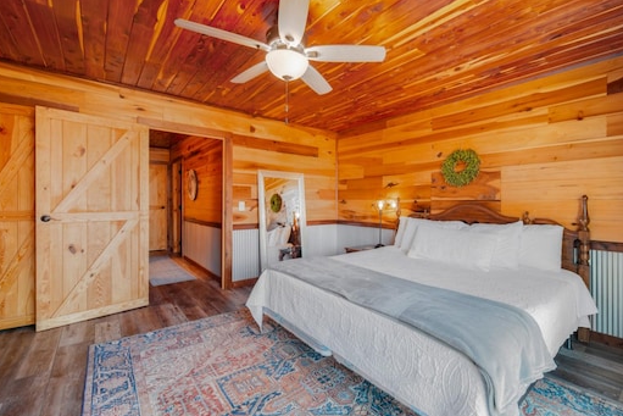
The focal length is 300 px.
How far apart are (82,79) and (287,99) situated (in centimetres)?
223

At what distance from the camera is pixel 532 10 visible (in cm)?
194

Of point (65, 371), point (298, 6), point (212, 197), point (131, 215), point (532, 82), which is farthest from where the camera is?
point (212, 197)

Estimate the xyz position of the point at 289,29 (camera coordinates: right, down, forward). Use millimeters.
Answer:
(-124, -1098, 1819)

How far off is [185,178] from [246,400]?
534 cm

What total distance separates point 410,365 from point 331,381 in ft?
2.84

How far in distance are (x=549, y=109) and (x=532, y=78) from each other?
0.38 meters

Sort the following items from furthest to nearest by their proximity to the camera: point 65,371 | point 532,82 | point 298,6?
point 532,82
point 65,371
point 298,6

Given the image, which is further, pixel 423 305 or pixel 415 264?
pixel 415 264

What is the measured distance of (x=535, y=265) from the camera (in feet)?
8.73

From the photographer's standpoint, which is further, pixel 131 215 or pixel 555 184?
pixel 131 215

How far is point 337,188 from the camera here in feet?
18.5

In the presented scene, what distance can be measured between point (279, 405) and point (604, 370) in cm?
251

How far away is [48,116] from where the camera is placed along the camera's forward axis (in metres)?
3.24

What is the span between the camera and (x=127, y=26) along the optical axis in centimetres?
238

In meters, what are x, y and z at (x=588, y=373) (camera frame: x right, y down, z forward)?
(2.14, 1.27, 2.21)

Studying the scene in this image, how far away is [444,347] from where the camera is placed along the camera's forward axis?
1469 millimetres

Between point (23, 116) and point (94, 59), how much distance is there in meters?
1.02

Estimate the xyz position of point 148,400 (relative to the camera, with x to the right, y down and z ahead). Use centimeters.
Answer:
(-106, 126, 212)

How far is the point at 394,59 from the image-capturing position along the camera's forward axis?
8.84 ft

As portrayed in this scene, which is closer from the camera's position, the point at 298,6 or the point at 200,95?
the point at 298,6

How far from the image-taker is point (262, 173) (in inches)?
187

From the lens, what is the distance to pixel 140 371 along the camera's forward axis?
2462 millimetres
